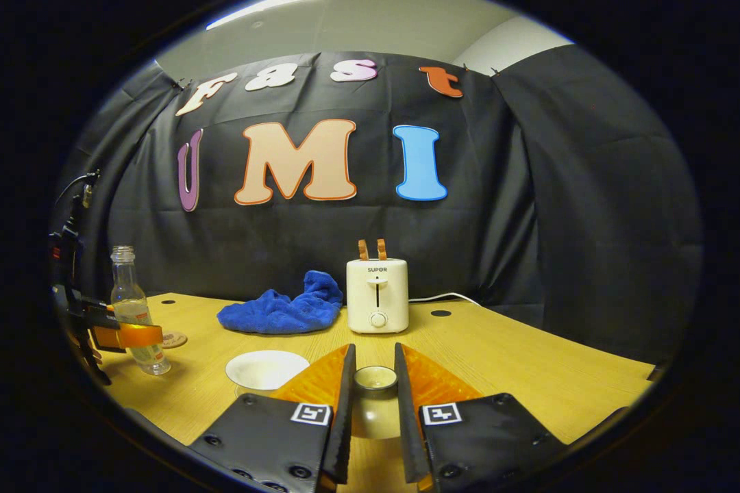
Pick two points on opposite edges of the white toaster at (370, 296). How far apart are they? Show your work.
Real size: about 12.8 cm
Edge pixels: (347, 297), (408, 295)
Size in pixels = sqrt((408 - 347)^2 + (297 - 295)^2) = 61 px
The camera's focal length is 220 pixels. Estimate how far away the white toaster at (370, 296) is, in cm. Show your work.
Depth = focal length * real size / size in pixels = 220 * 12.8 / 61 = 46.2 cm
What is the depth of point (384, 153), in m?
0.643
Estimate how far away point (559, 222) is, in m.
0.545
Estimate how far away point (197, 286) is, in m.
0.592
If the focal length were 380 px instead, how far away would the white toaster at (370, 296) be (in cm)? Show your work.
Depth = focal length * real size / size in pixels = 380 * 12.8 / 61 = 79.7 cm
